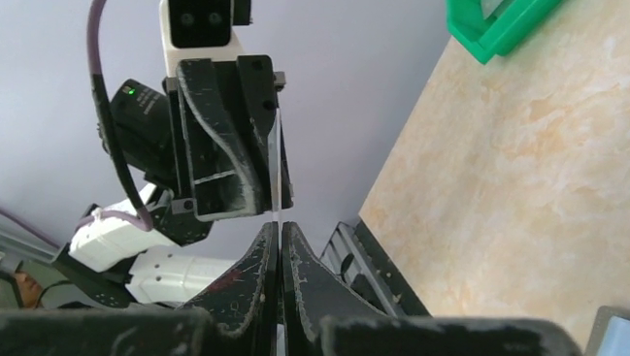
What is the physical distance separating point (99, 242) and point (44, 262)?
15.82 inches

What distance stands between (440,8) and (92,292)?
0.736m

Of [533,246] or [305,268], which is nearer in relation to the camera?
[305,268]

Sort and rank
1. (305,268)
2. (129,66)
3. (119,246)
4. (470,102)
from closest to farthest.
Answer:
(305,268), (119,246), (470,102), (129,66)

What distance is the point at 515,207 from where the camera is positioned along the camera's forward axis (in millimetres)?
408

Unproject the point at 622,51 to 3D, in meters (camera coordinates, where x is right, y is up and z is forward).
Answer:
(0.263, 0.108, 0.367)

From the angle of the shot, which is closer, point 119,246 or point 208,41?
point 208,41

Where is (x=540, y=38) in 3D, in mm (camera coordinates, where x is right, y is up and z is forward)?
(257, 160, 487)

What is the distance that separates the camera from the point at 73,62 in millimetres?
706

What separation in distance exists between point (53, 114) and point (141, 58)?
0.187 metres

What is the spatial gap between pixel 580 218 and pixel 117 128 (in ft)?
1.205

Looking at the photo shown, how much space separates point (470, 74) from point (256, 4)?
1.258ft

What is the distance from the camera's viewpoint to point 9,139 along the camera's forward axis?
72.1cm

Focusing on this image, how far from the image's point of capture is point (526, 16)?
18.83 inches

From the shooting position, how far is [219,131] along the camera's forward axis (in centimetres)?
22.1

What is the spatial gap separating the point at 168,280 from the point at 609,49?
52.9 cm

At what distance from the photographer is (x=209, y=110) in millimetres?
231

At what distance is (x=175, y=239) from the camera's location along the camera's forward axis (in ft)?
1.371

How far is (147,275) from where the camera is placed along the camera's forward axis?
1.748ft

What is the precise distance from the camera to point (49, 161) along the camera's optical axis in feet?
2.430

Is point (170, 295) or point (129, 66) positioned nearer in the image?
point (170, 295)

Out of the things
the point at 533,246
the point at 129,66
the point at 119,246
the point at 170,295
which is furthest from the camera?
the point at 129,66

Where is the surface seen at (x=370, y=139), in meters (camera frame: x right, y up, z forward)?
(0.105, 0.075, 0.816)
